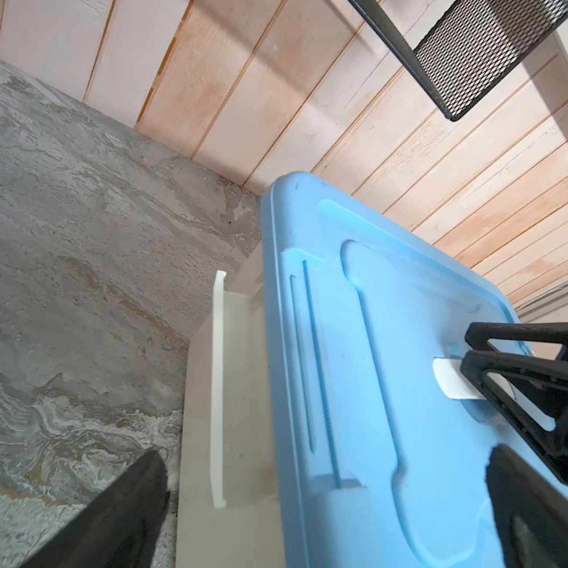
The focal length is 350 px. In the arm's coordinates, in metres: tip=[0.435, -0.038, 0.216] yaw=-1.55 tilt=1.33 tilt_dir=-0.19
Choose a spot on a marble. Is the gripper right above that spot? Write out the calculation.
Marble: at (38, 240)
Going straight down, the gripper lands at: (102, 564)
Offset right in the picture: about -0.122 m
Offset up in the picture: about 0.176 m
Picture right, in the arm's axes = (cos(yaw), sin(yaw)) = (cos(-1.55), sin(-1.55)) = (0.021, -1.000)
Picture up, in the arm's axes = (-sin(yaw), cos(yaw)) = (1.000, 0.021)
Move = offset right * picture right + offset up * picture up = -0.122 * (0.021, -1.000) + 0.176 * (1.000, 0.021) = (0.173, 0.126) m
Goal = tip + move = (0.435, -0.038) + (0.173, 0.126) = (0.608, 0.088) m
Distance to move = sqrt(0.173^2 + 0.126^2) = 0.214 m
Lined up (within 0.02 m)? 0.214 >= 0.02, so no
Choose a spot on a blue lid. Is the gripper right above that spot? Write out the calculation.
Blue lid: at (374, 304)
Going straight down, the gripper lands at: (102, 564)
Offset right in the picture: about 0.058 m
Offset up in the picture: about 0.098 m
Picture right, in the arm's axes = (cos(yaw), sin(yaw)) = (cos(-1.55), sin(-1.55)) = (0.021, -1.000)
Picture up, in the arm's axes = (-sin(yaw), cos(yaw)) = (1.000, 0.021)
Move = offset right * picture right + offset up * picture up = 0.058 * (0.021, -1.000) + 0.098 * (1.000, 0.021) = (0.099, -0.056) m
Goal = tip + move = (0.435, -0.038) + (0.099, -0.056) = (0.534, -0.094) m
Distance to move = sqrt(0.099^2 + (-0.056)^2) = 0.114 m
Lined up (within 0.02 m)? 0.114 >= 0.02, so no
